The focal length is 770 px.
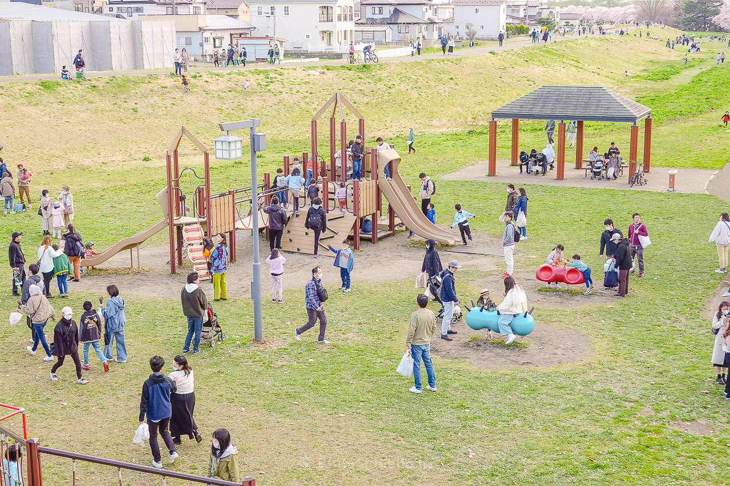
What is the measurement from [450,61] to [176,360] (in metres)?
59.8

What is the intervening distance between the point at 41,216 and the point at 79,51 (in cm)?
2539

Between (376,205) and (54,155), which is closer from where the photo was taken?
(376,205)

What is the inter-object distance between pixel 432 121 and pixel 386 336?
38.5 meters

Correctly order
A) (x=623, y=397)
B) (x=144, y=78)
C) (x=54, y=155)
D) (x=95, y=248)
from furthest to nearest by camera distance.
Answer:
1. (x=144, y=78)
2. (x=54, y=155)
3. (x=95, y=248)
4. (x=623, y=397)

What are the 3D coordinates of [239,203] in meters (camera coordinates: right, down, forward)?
(-3.96, -1.24, 24.22)

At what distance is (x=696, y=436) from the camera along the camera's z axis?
11.1 meters

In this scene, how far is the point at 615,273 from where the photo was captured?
58.9ft

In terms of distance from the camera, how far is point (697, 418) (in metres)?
11.6

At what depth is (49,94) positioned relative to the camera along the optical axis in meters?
43.1

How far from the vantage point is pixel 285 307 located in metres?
17.6

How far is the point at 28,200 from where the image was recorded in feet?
92.3

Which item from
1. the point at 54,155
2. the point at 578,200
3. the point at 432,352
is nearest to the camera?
the point at 432,352

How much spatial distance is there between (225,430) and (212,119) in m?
39.0

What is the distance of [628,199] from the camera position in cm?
2862

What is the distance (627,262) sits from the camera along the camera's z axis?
1752cm

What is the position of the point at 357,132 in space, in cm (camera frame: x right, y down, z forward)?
(-47, -678, 4712)

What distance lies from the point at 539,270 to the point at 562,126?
52.5ft

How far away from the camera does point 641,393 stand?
1258 centimetres

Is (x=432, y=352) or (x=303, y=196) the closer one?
(x=432, y=352)

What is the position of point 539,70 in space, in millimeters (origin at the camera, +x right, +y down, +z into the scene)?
(16346, -16159, 71938)

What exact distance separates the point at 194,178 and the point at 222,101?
16.2 m

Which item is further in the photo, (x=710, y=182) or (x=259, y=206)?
(x=710, y=182)
